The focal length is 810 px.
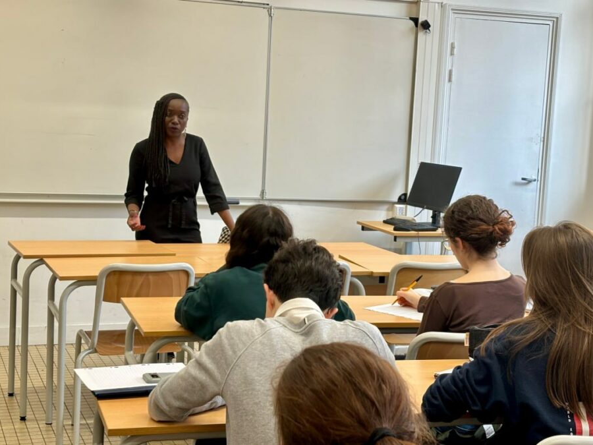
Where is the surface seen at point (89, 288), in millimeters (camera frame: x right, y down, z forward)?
(-1402, 447, 5517)

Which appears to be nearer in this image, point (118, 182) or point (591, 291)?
point (591, 291)

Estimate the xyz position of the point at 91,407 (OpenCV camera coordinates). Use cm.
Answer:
(-105, 95, 416)

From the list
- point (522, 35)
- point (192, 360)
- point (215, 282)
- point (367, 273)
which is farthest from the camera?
point (522, 35)

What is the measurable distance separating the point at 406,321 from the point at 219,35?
10.7 feet

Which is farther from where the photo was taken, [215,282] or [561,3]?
[561,3]

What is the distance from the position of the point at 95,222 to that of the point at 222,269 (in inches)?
123

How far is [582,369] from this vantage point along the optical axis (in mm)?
1715

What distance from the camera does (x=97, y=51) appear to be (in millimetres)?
5288

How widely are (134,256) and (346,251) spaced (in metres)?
1.19

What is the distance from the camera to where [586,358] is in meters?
1.72

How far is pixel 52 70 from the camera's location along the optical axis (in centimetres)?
520

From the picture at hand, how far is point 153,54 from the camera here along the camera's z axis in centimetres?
540

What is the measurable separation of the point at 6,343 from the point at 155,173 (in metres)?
1.86

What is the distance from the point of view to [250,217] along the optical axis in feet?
8.17

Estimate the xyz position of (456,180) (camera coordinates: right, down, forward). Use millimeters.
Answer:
(1100, -285, 5522)

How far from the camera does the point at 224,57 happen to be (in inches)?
219

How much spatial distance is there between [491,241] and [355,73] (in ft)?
11.5

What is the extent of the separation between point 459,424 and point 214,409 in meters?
0.59

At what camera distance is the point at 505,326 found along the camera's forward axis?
5.93 ft

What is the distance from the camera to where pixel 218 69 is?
18.2 feet

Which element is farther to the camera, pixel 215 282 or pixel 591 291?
pixel 215 282

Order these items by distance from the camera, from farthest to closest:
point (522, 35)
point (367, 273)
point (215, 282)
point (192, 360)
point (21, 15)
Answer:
point (522, 35), point (21, 15), point (367, 273), point (215, 282), point (192, 360)
